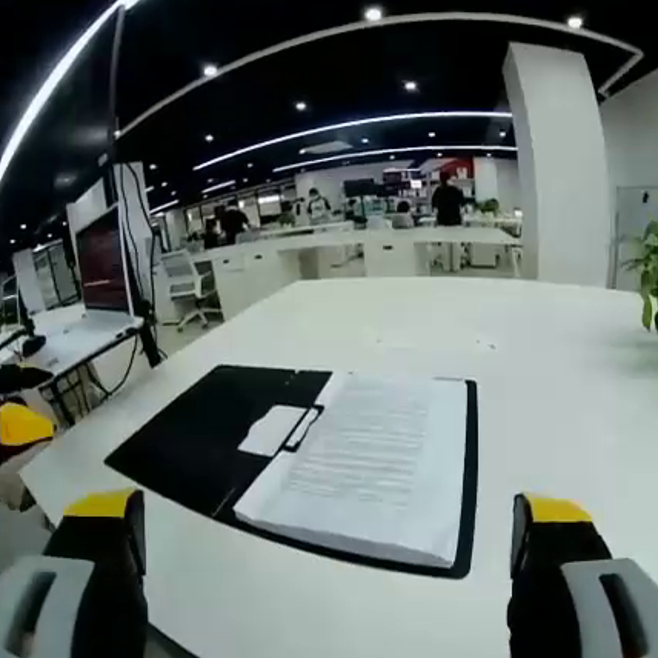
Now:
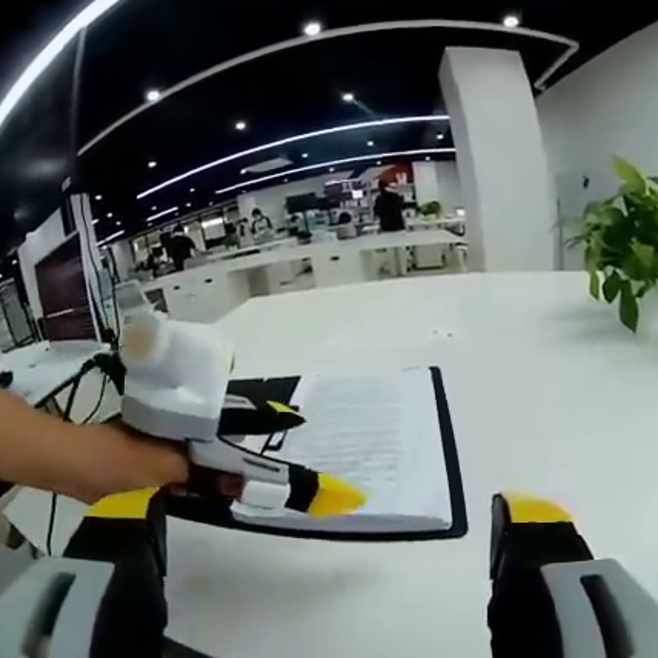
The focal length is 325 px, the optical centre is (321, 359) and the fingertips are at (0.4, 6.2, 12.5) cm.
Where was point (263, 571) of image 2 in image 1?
[263, 577]
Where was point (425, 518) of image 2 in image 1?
[428, 554]
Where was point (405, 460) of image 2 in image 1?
[420, 484]
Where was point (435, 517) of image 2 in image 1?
[438, 555]
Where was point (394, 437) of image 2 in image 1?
[415, 456]
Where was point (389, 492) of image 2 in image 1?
[398, 518]
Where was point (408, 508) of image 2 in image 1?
[413, 539]
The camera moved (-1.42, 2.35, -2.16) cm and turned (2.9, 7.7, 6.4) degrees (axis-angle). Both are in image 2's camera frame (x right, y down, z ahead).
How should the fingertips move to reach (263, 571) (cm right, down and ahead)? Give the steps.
Same point in image 1: (263, 577)
Lens distortion: too large to triangulate
Depth by eye ≈ 23.9 cm
Right of the camera ≈ -5.1 cm
Down from the camera ≈ 18.7 cm
From the fingertips = (right, down, depth) - fingertips = (-5.1, 18.7, 23.9) - (0.4, 6.2, 12.5) = (-5.5, 12.5, 11.4) cm
Would closing now pinch that exact spot? no
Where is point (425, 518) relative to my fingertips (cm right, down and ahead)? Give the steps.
Same point in image 1: (428, 554)
Lens distortion: too large to triangulate
Depth by eye ≈ 24.8 cm
Right of the camera ≈ 9.0 cm
Down from the camera ≈ 13.9 cm
From the fingertips = (right, down, depth) - fingertips = (9.0, 13.9, 24.8) - (0.4, 6.2, 12.5) = (8.6, 7.7, 12.3) cm
Would closing now pinch that exact spot? no
